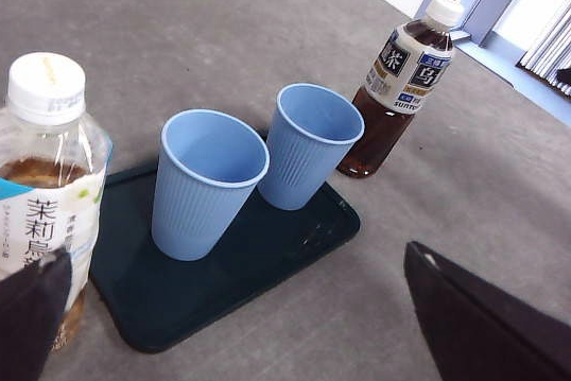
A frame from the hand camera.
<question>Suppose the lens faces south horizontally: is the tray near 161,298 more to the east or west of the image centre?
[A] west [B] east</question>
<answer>[B]</answer>
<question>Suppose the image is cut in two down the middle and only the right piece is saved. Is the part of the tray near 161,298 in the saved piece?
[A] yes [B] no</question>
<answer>[B]</answer>
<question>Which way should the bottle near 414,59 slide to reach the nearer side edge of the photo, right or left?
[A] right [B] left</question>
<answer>[A]</answer>
